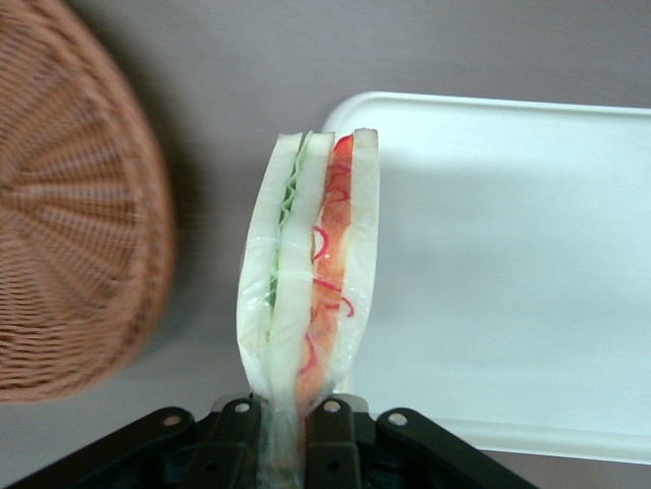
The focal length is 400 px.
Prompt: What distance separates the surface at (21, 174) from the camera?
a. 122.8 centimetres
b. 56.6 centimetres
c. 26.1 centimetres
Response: c. 26.1 centimetres

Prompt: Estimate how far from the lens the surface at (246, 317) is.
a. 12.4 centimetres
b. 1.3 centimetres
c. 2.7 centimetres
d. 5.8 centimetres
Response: a. 12.4 centimetres

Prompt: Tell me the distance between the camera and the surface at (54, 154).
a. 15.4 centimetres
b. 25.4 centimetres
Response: b. 25.4 centimetres

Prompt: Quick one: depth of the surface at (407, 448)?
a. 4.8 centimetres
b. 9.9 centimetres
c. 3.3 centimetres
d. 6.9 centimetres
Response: b. 9.9 centimetres

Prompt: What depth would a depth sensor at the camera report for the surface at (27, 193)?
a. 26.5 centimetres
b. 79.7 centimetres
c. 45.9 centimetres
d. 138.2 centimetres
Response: a. 26.5 centimetres

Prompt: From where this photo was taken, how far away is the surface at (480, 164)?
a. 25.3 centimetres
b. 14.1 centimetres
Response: a. 25.3 centimetres

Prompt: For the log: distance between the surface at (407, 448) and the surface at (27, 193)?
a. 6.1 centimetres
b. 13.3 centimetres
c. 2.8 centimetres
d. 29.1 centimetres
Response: d. 29.1 centimetres

